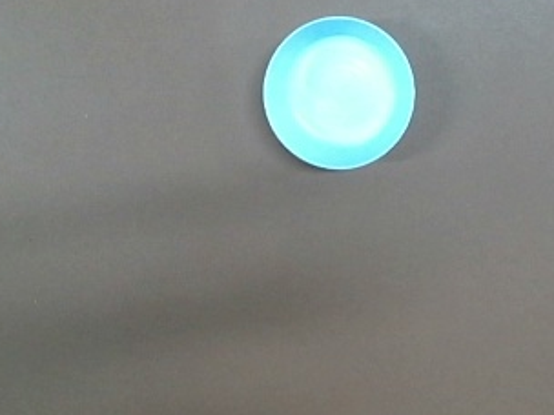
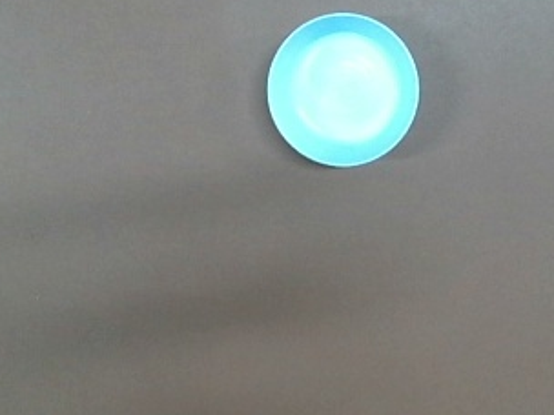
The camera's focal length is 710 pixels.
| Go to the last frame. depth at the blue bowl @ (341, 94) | 59.6 centimetres |
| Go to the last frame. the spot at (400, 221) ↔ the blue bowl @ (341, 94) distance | 12.3 centimetres |
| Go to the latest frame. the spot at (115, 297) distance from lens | 66.6 centimetres |
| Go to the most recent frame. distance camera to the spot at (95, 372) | 68.4 centimetres |
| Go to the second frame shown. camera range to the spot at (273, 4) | 59.5 centimetres |
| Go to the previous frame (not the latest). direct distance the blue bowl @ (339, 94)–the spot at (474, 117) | 11.7 centimetres |
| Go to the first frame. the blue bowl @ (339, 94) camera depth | 59.8 centimetres |
